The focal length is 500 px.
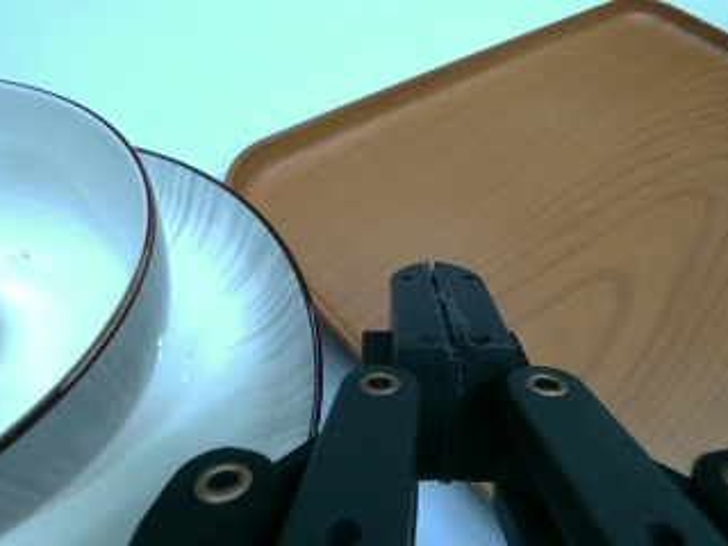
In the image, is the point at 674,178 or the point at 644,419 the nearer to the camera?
the point at 644,419

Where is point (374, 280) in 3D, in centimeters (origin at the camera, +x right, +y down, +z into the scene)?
(0.4, 0.3, 19.4)

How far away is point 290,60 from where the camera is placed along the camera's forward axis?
0.939 ft

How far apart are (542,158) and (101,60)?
0.24 metres

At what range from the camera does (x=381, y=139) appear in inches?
9.70

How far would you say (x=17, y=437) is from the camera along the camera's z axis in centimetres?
7.8

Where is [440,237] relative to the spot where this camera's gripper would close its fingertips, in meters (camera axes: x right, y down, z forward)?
(0.017, -0.023, 0.098)

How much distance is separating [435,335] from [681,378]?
0.481ft

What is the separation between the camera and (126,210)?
0.12 metres

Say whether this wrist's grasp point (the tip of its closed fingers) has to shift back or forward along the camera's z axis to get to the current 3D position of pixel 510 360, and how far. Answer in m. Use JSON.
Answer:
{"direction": "back", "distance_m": 0.034}

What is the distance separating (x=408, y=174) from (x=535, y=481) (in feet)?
0.61

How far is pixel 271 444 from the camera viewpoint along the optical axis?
13.5 centimetres

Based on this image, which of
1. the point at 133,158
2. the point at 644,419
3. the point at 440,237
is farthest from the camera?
the point at 440,237

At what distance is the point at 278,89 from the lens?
0.27 meters

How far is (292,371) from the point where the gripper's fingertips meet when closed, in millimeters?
51

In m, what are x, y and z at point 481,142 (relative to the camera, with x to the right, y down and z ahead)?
(0.061, -0.068, 0.253)

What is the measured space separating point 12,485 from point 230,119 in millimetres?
199

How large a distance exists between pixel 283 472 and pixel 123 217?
0.09m

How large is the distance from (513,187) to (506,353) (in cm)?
17.2

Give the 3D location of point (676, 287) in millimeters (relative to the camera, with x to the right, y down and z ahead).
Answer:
(136, 6, 206)

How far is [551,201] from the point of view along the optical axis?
9.11 inches

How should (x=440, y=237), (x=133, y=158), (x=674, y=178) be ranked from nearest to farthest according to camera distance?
1. (x=133, y=158)
2. (x=440, y=237)
3. (x=674, y=178)

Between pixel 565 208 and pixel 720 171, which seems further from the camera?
pixel 720 171

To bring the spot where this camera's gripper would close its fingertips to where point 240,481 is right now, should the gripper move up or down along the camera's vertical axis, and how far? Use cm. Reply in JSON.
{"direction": "down", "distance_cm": 1.7}

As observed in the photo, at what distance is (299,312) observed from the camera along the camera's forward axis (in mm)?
149

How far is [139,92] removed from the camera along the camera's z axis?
25.5cm
